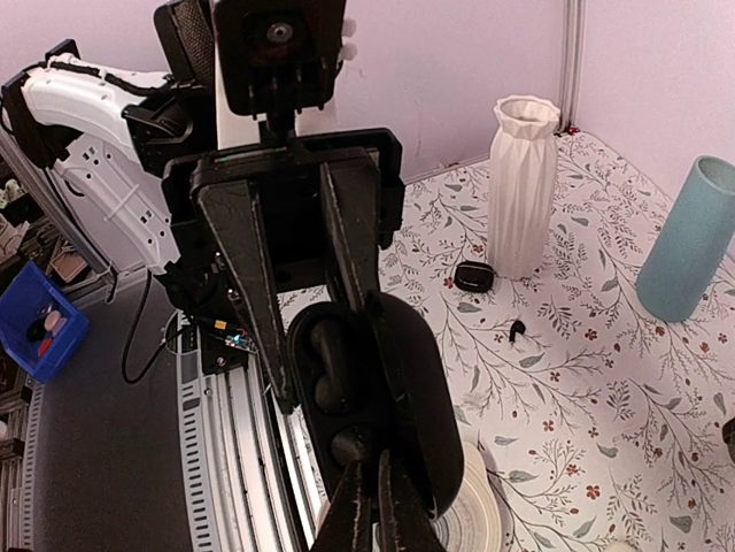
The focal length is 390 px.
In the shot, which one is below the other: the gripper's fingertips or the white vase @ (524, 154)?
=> the gripper's fingertips
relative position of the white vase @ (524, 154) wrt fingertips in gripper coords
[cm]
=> right: 16.0, up: 4.1 and forward: 32.4
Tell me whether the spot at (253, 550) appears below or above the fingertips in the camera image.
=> below
